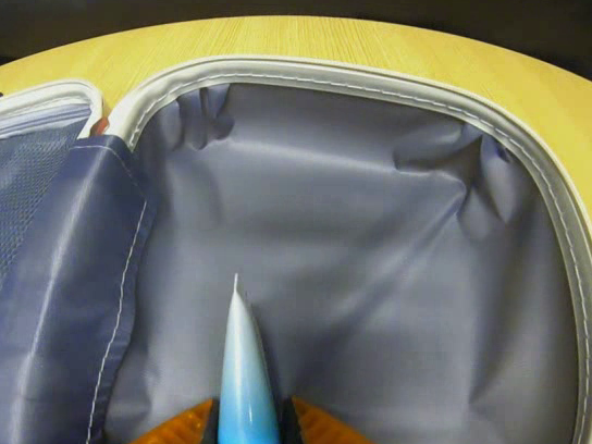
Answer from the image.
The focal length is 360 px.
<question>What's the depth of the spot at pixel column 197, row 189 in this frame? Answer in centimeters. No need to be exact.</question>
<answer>19 cm.</answer>
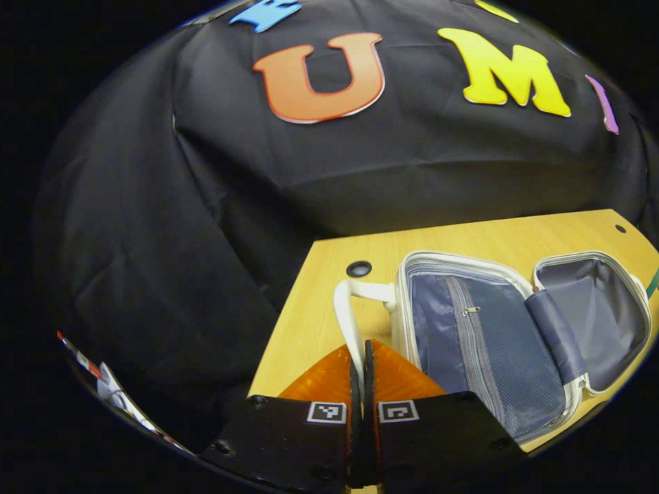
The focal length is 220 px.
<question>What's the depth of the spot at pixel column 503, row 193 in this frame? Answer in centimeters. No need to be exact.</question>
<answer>40 cm.</answer>
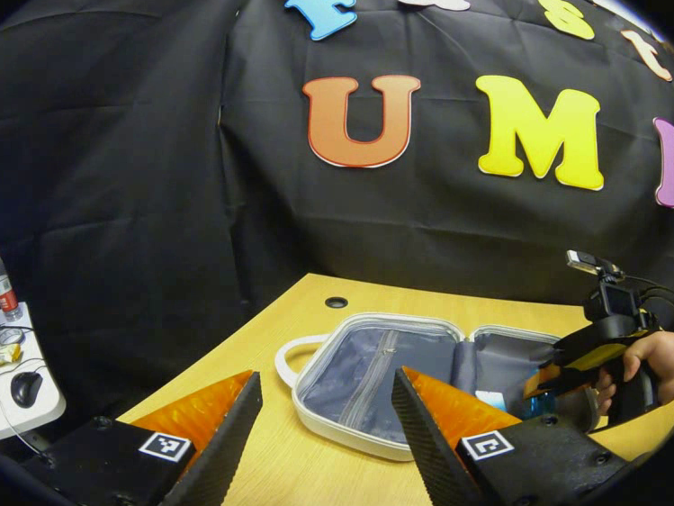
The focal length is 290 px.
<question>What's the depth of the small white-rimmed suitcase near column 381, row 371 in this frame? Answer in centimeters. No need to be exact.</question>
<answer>36 cm.</answer>
